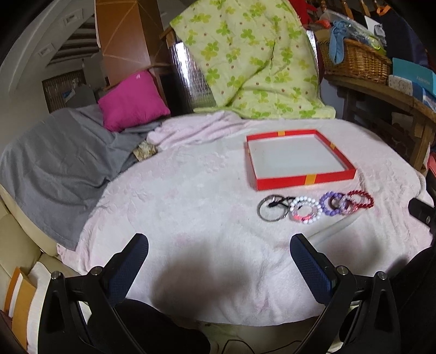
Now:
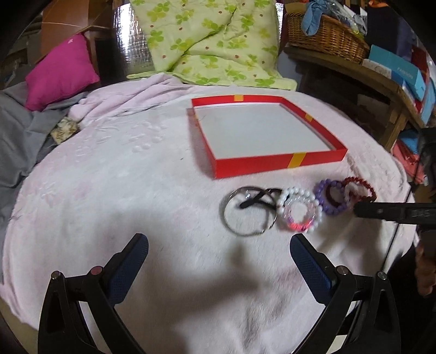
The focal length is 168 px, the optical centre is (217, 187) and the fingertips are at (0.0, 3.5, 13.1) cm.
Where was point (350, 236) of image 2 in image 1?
[337, 229]
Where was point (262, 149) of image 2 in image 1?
[290, 172]
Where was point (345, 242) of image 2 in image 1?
[334, 233]
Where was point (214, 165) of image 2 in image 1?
[256, 182]
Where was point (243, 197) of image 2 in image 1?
[271, 201]
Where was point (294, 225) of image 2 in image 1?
[297, 216]
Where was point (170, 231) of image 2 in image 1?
[228, 217]
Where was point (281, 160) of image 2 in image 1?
[300, 179]
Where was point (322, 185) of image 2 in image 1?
[326, 196]
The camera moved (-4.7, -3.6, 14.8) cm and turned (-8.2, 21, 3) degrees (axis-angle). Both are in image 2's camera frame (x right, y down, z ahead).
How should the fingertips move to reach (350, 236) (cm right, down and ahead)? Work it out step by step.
In image 1: (337, 229)
Lens distortion: large, but it has little effect on this depth
Without the rotation = (337, 229) rotated by (8.2, -21, -3) degrees = (260, 196)
Parallax in x = 260 - 350 = -90 px
Pixels from centre = 260 - 217 = 43 px
Depth = (focal length * move right - pixels from centre * move ahead) / parallax = (168 * (-4.7) - 43 * 14.8) / (-90) = (-789.6 - 636.4) / (-90) = -1426 / (-90) = 15.8 cm
Right of the camera ≈ 17.0 cm
Down from the camera ≈ 6.4 cm
From the fingertips = (right, down, depth) - fingertips = (17.0, 6.4, 15.8) - (0.0, 3.5, 13.1) = (17.0, 2.9, 2.7) cm
If I closed now, would that point be between the fingertips? no
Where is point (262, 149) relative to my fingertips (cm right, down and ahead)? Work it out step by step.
In image 1: (290, 172)
Lens distortion: too large to triangulate
Depth ≈ 26.8 cm
Right of the camera ≈ 7.5 cm
Down from the camera ≈ -6.2 cm
From the fingertips = (right, down, depth) - fingertips = (7.5, -6.2, 26.8) - (0.0, 3.5, 13.1) = (7.5, -9.7, 13.7) cm
If I closed now, would that point be between the fingertips? no
